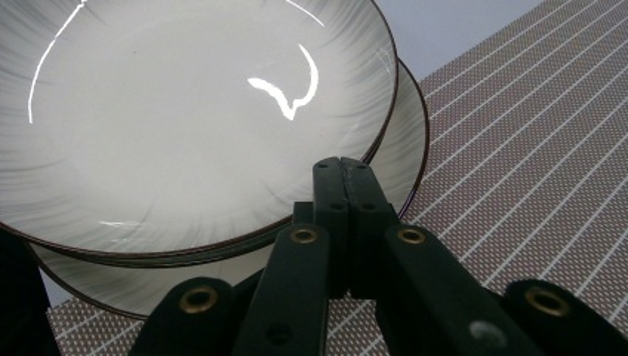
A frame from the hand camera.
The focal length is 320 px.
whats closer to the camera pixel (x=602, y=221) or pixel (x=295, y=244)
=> Pixel (x=295, y=244), I think.
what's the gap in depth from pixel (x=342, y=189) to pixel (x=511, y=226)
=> Estimated 5.4 cm.
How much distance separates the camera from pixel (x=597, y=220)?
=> 14.6 cm.
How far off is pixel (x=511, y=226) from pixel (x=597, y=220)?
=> Looks like 4.0 cm.
